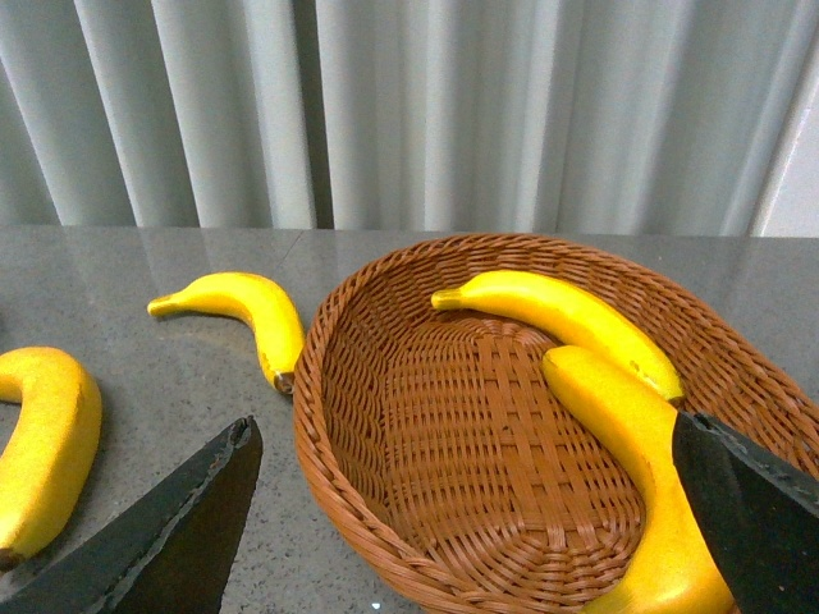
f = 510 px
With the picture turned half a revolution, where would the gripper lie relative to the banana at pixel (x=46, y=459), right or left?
left
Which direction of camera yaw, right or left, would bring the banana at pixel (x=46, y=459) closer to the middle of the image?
left
